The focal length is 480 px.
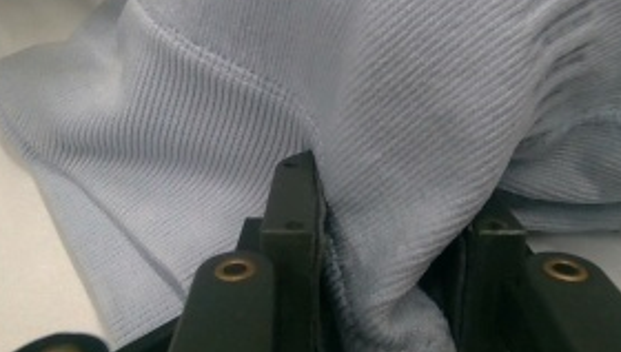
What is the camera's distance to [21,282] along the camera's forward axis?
125mm

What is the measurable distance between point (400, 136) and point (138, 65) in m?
0.061

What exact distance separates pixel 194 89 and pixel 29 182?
68mm

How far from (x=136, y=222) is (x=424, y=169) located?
0.210 feet

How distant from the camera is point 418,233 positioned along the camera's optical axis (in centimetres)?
7.4

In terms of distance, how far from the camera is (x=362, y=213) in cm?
8.0

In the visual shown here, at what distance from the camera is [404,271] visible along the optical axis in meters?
0.074

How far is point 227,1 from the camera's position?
0.093m

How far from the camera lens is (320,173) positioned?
0.285ft

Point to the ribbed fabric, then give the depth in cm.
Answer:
(438, 63), 7.0 cm

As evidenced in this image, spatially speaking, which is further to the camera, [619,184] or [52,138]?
[52,138]

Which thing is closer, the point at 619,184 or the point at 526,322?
the point at 526,322

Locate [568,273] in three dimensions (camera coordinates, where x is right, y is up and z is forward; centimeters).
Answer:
(3.7, -1.4, 6.7)

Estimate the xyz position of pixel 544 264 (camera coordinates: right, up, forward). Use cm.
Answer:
(3.3, -1.3, 6.8)

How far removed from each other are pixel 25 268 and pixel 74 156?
0.035m

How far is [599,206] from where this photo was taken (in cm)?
9.2

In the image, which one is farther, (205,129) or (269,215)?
(205,129)

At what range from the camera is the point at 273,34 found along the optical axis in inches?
3.56
